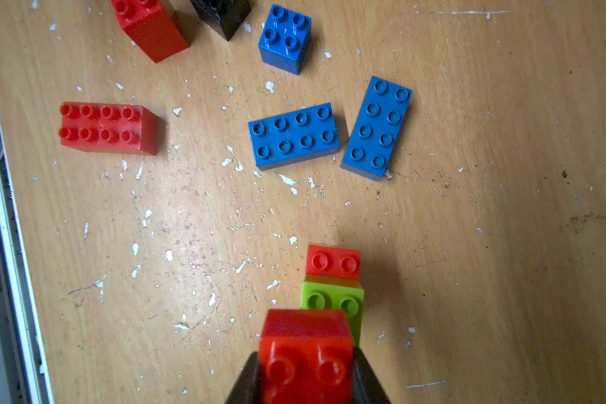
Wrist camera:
The small red square studded brick at [304, 372] lies at roughly 8.0 centimetres from the camera.
To be in line with the small red square studded brick at [304, 372], the fingertips should slide 0.2 centimetres to the right.
